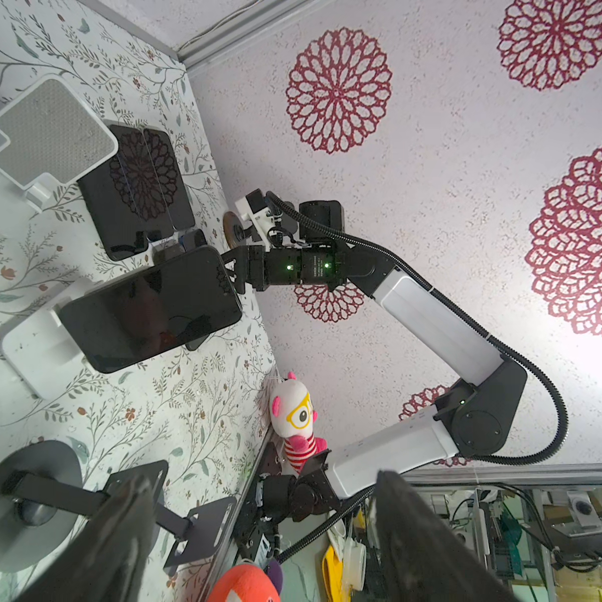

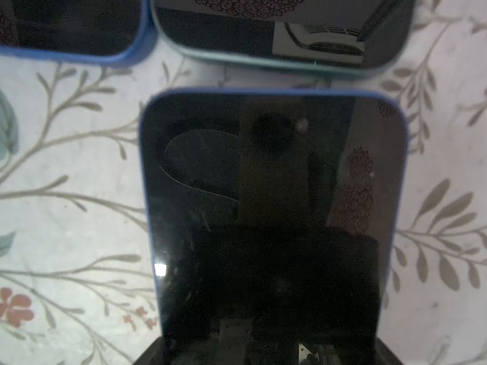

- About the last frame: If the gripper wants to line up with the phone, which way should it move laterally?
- Right.
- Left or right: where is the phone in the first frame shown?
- Left.
